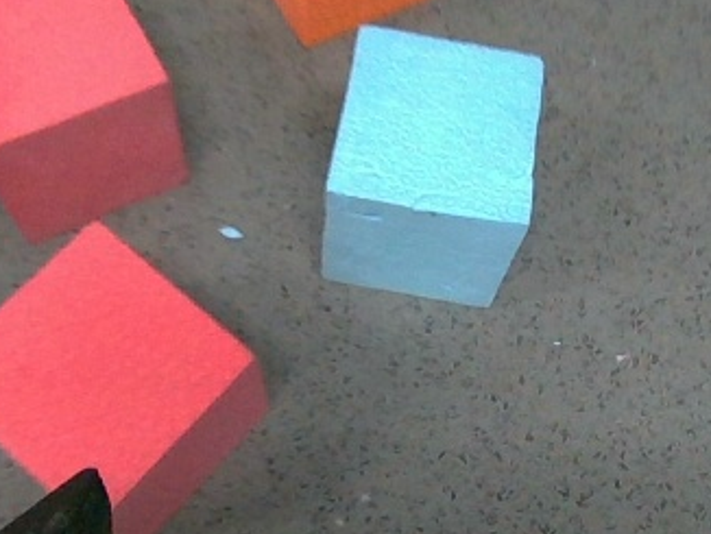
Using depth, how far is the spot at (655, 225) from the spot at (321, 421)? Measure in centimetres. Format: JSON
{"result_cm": 14}
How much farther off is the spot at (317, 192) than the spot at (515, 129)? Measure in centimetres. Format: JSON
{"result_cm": 6}
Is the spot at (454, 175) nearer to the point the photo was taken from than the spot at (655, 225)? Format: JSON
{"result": true}
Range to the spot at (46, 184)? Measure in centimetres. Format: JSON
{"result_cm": 27}
